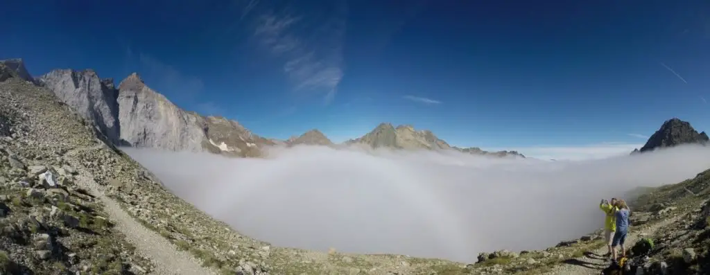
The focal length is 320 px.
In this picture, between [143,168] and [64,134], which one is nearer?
[64,134]

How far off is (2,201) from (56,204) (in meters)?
5.29

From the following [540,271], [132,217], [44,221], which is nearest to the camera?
[44,221]

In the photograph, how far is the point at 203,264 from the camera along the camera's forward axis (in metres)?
31.3

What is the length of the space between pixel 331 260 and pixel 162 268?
27789 millimetres

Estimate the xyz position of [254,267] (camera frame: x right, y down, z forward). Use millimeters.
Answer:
(-11448, 14792, 36312)

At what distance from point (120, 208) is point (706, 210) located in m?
58.9

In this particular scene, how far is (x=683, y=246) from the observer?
19453 mm

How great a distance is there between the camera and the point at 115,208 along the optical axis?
1400 inches

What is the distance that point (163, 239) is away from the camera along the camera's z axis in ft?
107

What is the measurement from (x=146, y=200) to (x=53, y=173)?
11.6 metres

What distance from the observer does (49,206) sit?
26172mm

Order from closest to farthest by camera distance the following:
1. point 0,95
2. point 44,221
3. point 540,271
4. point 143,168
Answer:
point 44,221 < point 540,271 < point 0,95 < point 143,168

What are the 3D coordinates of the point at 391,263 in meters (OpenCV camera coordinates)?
(6.15, 21.33, 54.09)

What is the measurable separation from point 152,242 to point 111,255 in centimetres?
638

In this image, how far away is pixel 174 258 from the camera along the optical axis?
30312 mm

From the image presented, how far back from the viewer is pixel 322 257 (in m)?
51.5

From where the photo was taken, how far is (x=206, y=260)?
32.1 metres

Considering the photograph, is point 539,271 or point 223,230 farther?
point 223,230

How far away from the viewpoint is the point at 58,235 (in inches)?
923

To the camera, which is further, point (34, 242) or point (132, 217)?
point (132, 217)

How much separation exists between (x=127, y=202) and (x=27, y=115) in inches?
992

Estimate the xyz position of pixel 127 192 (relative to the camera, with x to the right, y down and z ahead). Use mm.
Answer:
(-30402, 7426, 42844)
